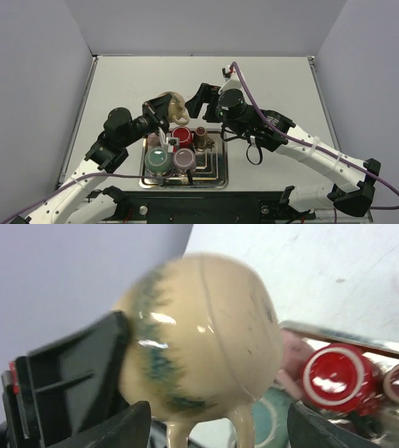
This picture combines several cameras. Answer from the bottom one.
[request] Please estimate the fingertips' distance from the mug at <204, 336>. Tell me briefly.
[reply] About 0.037 m.
